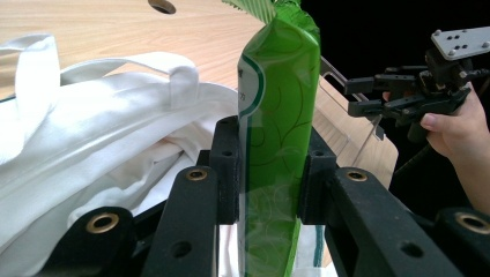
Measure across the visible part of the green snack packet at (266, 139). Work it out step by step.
Actual size ~ 2.2 cm
Edges: (240, 139), (309, 139)
Size in pixels = 309 - 240 = 69 px
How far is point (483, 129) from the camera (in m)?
0.314
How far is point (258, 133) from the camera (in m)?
0.081
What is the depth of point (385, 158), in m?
0.502
